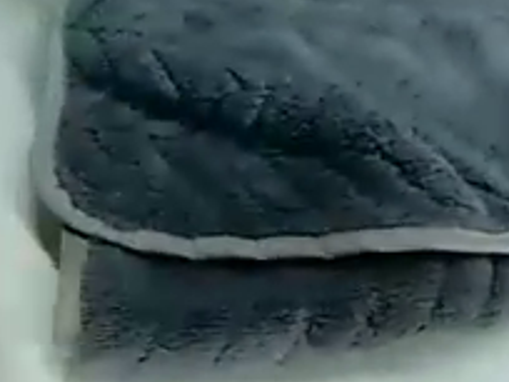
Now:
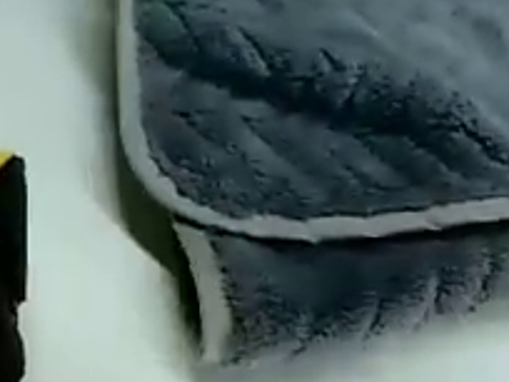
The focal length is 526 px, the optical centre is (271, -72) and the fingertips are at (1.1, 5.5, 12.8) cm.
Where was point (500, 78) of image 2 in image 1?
[462, 91]
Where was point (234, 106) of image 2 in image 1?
[145, 125]
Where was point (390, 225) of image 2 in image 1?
[279, 249]
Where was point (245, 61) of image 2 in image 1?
[155, 82]
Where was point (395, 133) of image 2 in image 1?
[305, 154]
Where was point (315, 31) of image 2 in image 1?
[231, 50]
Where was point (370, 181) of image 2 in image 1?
[269, 202]
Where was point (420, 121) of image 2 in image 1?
[331, 142]
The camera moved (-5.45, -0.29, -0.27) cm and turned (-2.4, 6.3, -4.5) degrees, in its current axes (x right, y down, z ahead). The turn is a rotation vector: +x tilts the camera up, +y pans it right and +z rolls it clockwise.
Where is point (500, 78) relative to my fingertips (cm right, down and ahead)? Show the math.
Match in image 1: (462, 91)
Lens distortion: too large to triangulate
Depth ≈ 22.7 cm
Right of the camera ≈ 10.9 cm
Down from the camera ≈ 7.2 cm
From the fingertips = (right, down, depth) − fingertips = (10.9, 7.2, 22.7) − (1.1, 5.5, 12.8) = (9.8, 1.7, 9.9) cm
Between the fingers? no
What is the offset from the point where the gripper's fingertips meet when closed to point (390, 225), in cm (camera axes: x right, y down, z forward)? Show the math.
Match in image 1: (279, 249)
Lens distortion: too large to triangulate
Depth ≈ 13.4 cm
Right of the camera ≈ 3.5 cm
Down from the camera ≈ 8.7 cm
From the fingertips = (right, down, depth) − fingertips = (3.5, 8.7, 13.4) − (1.1, 5.5, 12.8) = (2.4, 3.2, 0.6) cm
Between the fingers? no
